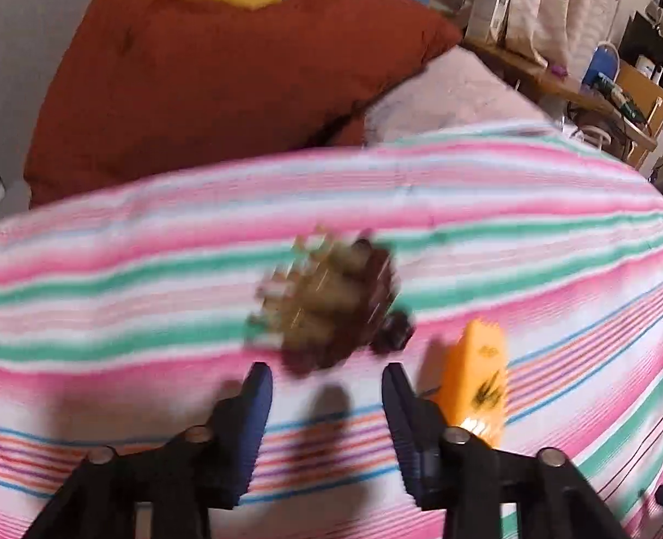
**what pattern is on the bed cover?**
multicoloured stripes

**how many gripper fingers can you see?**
two

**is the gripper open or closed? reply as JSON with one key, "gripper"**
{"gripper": "open"}

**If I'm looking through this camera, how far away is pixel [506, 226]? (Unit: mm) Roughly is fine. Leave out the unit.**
243

